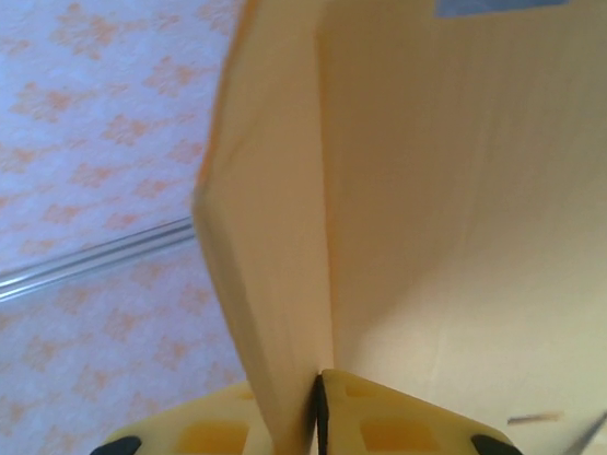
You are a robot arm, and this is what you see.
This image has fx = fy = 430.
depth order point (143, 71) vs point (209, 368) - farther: point (209, 368)
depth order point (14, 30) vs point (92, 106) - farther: point (92, 106)
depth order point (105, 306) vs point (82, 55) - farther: point (105, 306)
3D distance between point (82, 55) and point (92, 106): 6.9 centimeters
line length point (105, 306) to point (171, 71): 43.7 centimeters
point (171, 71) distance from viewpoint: 43.4 centimeters
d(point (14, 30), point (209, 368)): 52.3 centimeters
